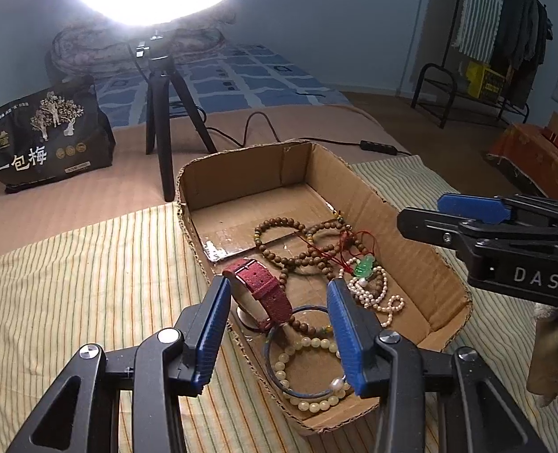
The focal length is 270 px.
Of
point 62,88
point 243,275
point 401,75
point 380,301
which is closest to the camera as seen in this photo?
point 243,275

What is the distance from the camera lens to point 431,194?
14.24 inches

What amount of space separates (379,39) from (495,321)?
1.935 metres

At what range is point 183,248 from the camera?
26.7cm

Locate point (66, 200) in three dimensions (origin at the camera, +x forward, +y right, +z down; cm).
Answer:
(30.1, -30.0, -3.3)

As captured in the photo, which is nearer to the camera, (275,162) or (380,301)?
(380,301)

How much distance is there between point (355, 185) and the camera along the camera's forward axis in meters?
0.279

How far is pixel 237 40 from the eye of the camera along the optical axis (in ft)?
4.171

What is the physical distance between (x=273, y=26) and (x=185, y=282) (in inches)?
62.28

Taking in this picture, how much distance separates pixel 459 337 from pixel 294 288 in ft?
0.583

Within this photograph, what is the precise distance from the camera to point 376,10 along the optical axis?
1309mm

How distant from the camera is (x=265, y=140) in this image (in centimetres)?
43.9

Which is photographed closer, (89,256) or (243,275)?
(243,275)

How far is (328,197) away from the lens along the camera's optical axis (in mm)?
319

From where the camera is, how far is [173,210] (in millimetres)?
302

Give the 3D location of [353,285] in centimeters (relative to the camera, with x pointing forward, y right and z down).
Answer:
(24.7, 7.0, 5.5)

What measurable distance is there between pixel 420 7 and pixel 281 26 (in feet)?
3.653
